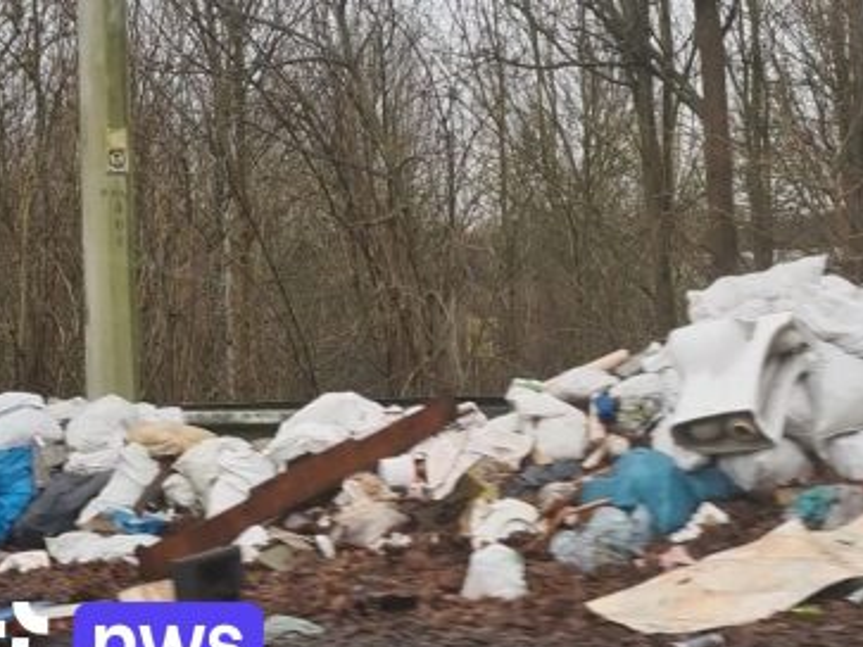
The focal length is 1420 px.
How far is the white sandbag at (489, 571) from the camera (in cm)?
683.6
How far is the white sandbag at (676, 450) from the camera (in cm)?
781.2
